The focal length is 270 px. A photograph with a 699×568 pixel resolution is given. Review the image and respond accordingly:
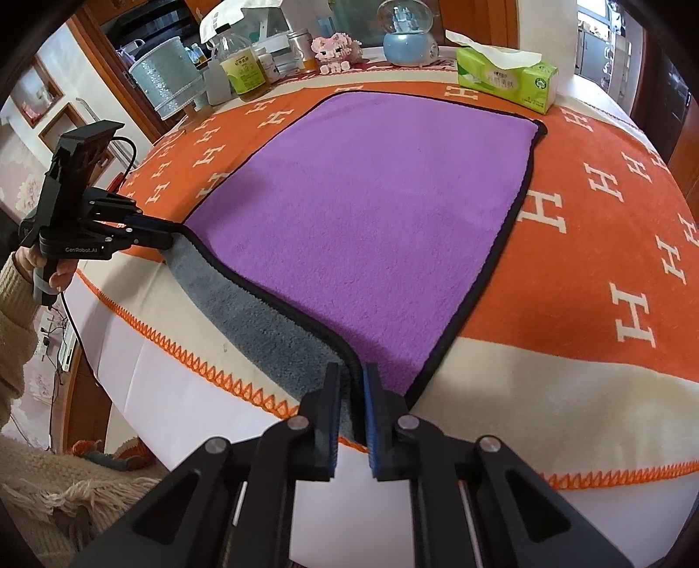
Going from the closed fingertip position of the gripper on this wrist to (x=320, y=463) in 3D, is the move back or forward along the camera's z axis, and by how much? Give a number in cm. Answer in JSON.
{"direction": "back", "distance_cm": 6.3}

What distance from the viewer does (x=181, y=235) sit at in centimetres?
22.8

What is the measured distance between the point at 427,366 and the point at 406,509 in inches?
3.30

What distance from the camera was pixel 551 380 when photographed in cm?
11.8

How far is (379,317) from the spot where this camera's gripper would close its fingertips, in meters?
0.042

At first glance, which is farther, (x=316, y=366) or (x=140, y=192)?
(x=140, y=192)

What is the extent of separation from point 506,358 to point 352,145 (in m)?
0.231

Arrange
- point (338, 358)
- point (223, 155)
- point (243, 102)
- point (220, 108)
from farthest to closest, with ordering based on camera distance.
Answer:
point (220, 108), point (243, 102), point (223, 155), point (338, 358)

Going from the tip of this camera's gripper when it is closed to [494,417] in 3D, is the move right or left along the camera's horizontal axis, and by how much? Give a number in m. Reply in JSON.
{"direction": "right", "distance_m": 0.077}

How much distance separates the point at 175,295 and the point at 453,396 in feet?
0.812

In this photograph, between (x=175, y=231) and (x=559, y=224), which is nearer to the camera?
(x=559, y=224)

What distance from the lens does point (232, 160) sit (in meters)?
0.298

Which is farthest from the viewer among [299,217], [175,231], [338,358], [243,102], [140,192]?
[243,102]

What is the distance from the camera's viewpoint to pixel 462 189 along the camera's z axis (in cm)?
18.2

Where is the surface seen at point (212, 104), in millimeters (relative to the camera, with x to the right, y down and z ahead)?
(-352, -501, 478)

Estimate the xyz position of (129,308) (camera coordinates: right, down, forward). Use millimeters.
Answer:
(-263, 9, 237)

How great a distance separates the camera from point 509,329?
138 millimetres

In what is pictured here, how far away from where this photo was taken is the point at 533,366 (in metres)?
0.125

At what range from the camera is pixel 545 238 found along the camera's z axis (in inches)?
6.02

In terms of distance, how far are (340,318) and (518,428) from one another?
0.411 ft

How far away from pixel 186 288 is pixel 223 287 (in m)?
0.049

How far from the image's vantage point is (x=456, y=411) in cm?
12.8

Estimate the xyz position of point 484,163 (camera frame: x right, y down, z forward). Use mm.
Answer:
(115, -118, 188)

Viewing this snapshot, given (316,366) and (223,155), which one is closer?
(316,366)

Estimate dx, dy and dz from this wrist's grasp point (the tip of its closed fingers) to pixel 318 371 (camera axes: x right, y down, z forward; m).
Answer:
(-0.019, 0.003, 0.016)

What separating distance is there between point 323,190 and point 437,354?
0.529 ft

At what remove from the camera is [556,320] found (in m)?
0.130
